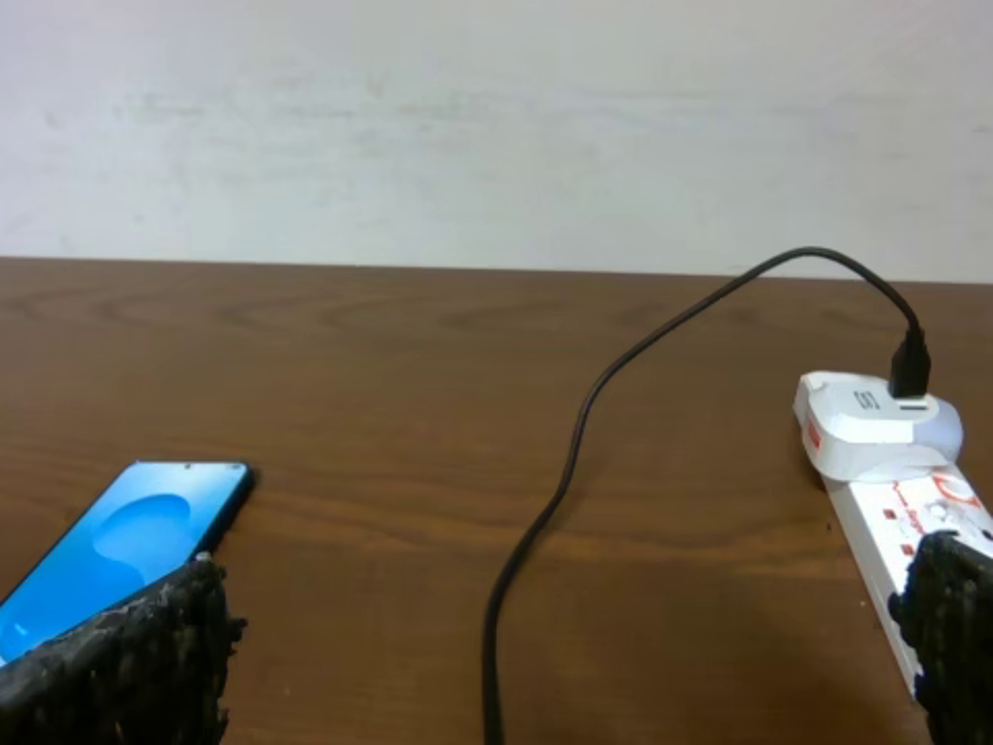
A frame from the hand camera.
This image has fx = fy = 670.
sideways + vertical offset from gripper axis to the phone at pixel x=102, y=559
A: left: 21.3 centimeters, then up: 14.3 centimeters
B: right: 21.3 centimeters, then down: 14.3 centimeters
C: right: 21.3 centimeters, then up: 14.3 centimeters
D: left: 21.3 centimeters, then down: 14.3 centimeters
D
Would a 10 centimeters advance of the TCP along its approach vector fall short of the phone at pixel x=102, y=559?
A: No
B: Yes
B
